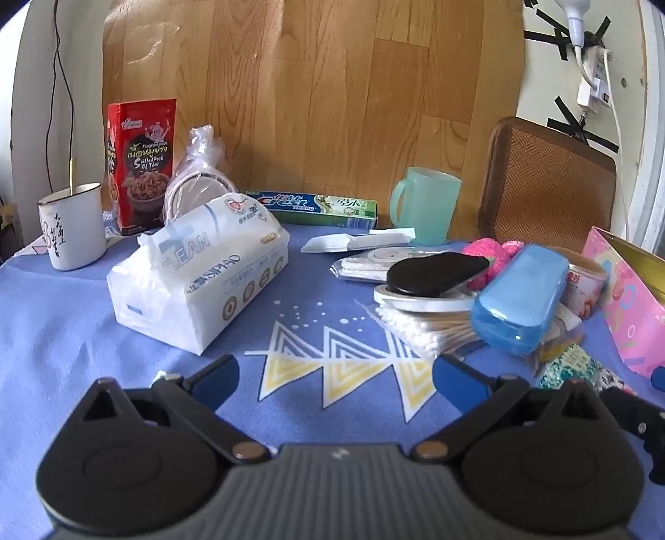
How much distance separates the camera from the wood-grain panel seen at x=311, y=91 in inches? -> 15.8
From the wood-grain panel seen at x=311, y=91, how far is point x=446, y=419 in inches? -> 17.9
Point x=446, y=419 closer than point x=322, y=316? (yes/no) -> Yes.
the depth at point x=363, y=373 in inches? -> 7.1
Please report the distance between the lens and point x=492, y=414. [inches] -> 2.7
